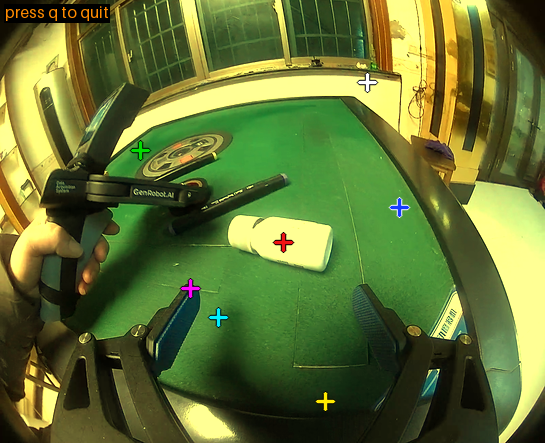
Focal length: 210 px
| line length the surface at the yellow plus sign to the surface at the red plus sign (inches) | 4.1 |
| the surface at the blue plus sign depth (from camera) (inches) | 7.1 |
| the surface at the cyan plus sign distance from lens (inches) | 5.2 |
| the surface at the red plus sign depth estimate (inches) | 5.4 |
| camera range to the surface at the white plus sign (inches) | 39.1 |
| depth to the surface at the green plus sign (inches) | 19.8 |
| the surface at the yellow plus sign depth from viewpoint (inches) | 3.3 |
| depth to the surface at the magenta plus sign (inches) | 4.0 |
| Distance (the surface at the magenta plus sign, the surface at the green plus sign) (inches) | 23.6 |
